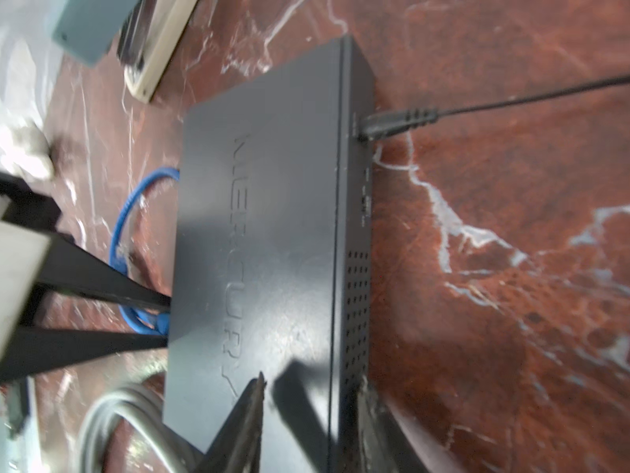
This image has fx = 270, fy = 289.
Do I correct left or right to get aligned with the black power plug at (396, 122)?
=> right
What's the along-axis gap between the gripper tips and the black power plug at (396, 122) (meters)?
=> 0.034
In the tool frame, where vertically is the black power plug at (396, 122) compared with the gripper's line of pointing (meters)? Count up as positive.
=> +0.080
